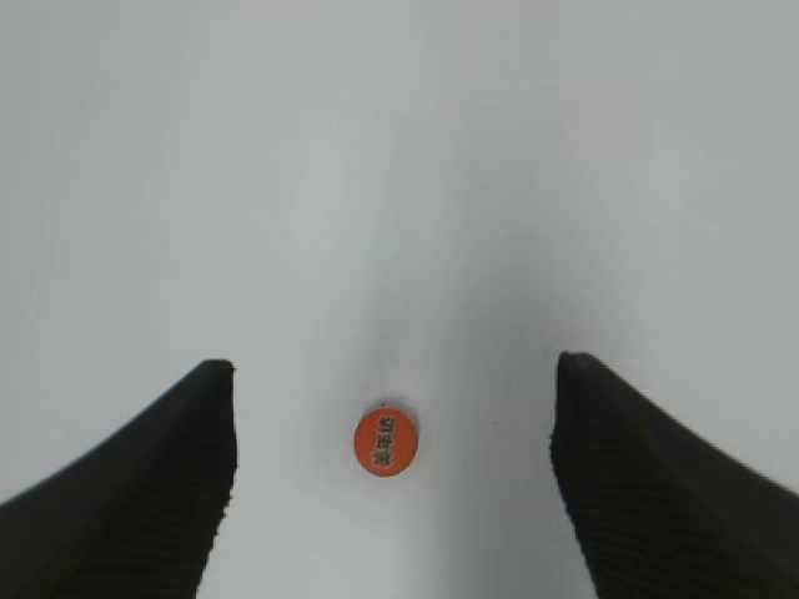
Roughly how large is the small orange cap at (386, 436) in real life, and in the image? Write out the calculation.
Actual size ≈ 2.9 cm
Edges: (386, 406), (386, 476)
Size in pixels = 476 − 406 = 70 px
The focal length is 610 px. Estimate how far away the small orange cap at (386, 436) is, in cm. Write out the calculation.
Distance from the camera = focal length × actual size ÷ size in pixels = 610 × 2.9 ÷ 70 = 25.3 cm
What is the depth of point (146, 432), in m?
0.090
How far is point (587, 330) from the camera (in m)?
0.292
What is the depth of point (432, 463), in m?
0.278
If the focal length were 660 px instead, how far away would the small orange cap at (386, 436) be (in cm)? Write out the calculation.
Distance from the camera = focal length × actual size ÷ size in pixels = 660 × 2.9 ÷ 70 = 27.3 cm
